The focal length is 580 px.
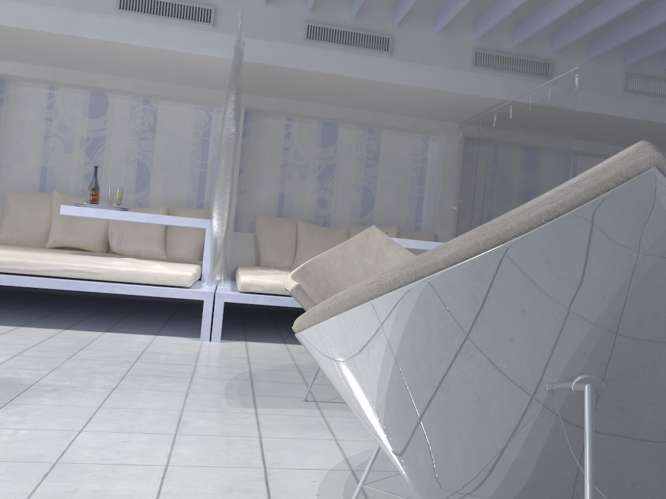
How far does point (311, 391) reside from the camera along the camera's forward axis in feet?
8.08

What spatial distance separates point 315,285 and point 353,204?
3219mm

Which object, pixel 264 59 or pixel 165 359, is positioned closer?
pixel 165 359

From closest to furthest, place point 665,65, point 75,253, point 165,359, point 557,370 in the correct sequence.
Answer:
point 557,370
point 165,359
point 75,253
point 665,65

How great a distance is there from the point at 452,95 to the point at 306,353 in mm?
2681

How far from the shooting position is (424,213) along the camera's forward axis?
5961 mm

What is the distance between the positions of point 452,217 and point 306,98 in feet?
6.12

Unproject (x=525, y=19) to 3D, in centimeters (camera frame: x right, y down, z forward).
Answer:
(162, -193, 484)

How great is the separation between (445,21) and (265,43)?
4.60ft

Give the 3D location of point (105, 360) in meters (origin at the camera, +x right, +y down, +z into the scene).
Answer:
(-1.06, 0.52, 2.69)

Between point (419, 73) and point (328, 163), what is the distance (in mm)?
1444

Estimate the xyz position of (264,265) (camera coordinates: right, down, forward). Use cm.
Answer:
(-63, 15, 534)

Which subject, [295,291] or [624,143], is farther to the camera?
[624,143]

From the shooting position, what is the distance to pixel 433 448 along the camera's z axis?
87cm

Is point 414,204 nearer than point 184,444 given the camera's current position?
No

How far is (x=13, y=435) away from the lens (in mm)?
1642

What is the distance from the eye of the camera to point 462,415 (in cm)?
82

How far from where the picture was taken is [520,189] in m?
4.44

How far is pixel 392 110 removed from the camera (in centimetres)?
554

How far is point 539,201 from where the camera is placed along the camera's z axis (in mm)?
664

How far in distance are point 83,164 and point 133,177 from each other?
1.50 feet

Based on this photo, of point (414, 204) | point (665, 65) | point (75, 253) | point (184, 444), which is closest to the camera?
point (184, 444)

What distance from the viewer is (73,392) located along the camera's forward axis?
6.97 ft
